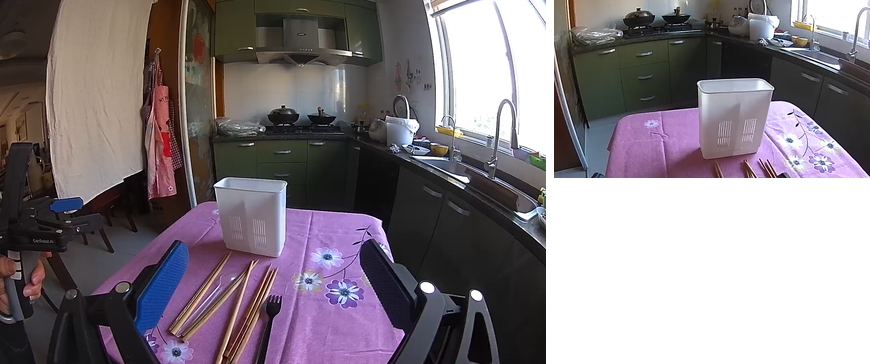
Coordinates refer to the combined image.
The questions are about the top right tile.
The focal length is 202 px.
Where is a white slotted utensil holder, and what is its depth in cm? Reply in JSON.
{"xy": [734, 119], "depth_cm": 38.1}
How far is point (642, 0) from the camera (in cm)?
191.3
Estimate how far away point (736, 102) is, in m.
0.361
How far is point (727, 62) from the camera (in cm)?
166.6
